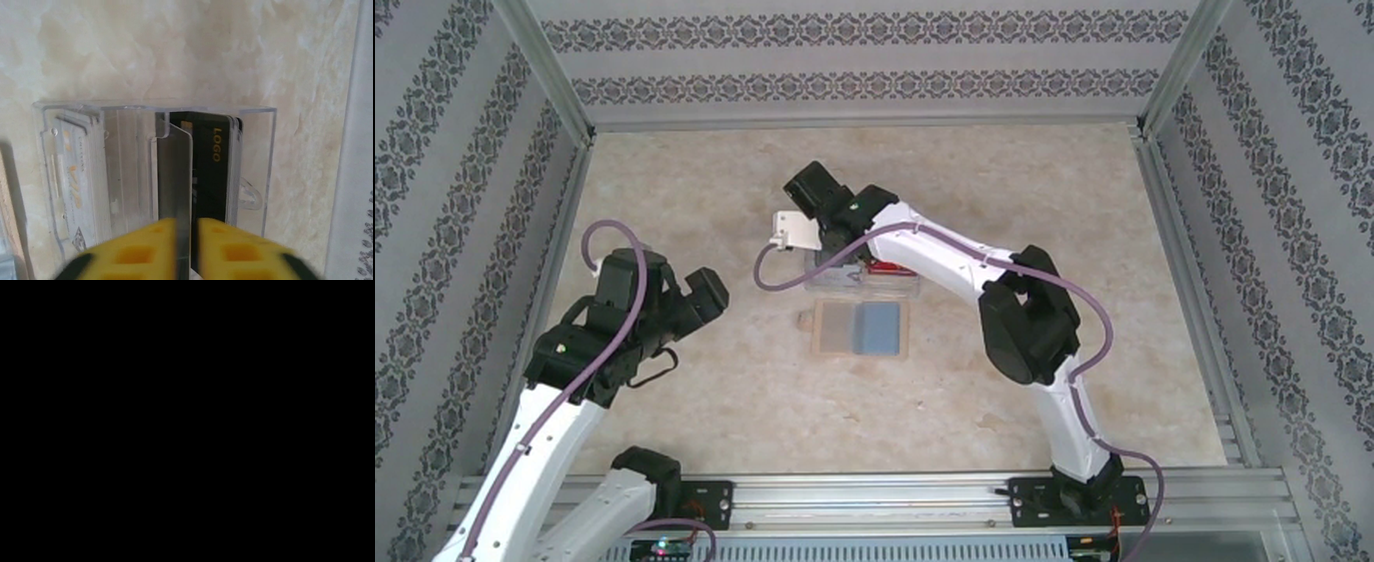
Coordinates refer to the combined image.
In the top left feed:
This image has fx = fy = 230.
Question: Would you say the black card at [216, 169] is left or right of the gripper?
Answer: In this image, the black card at [216, 169] sits on the gripper's right.

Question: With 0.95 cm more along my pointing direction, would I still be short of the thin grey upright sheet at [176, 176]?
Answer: Yep

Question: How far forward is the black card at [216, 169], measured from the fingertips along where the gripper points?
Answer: The forward distance from the fingertips along the approach axis to the black card at [216, 169] is 19 mm.

